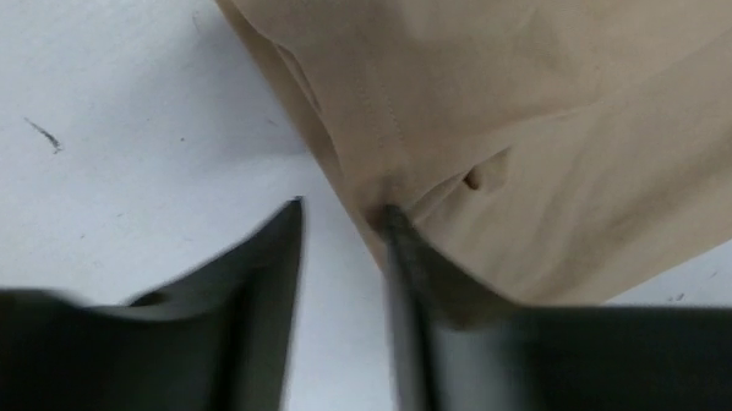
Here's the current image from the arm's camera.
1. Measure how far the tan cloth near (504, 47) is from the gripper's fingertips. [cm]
7.6 centimetres
